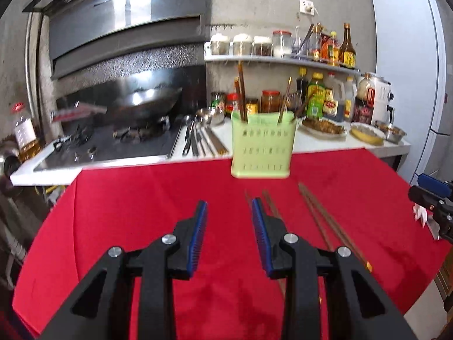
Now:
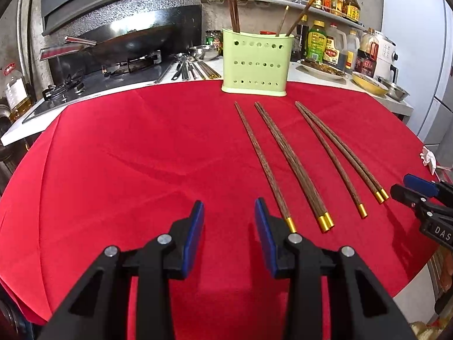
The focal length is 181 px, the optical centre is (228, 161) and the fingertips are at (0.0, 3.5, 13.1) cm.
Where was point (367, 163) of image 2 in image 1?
[359, 241]
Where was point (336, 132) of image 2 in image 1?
[335, 213]
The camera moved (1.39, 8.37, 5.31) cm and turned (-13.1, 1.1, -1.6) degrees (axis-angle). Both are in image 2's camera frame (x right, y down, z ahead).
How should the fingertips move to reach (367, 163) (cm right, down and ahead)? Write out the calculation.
Same point in image 1: (359, 241)
Lens distortion: too large to triangulate
Estimated depth: about 21.0 cm
Right of the camera: about 20.6 cm
Down from the camera: about 0.3 cm
Offset = (right, down, depth) - fingertips = (20.6, 0.3, 21.0) - (0.0, 3.5, 13.1) = (20.6, -3.2, 7.9) cm
Would the fingertips close on that exact spot? no
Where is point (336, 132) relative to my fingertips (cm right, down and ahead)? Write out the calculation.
Same point in image 1: (335, 213)
Lens distortion: too large to triangulate
Estimated depth: about 26.5 cm
Right of the camera: about 18.4 cm
Down from the camera: about -5.1 cm
Offset = (right, down, depth) - fingertips = (18.4, -5.1, 26.5) - (0.0, 3.5, 13.1) = (18.4, -8.6, 13.4) cm
Would the fingertips close on that exact spot? no
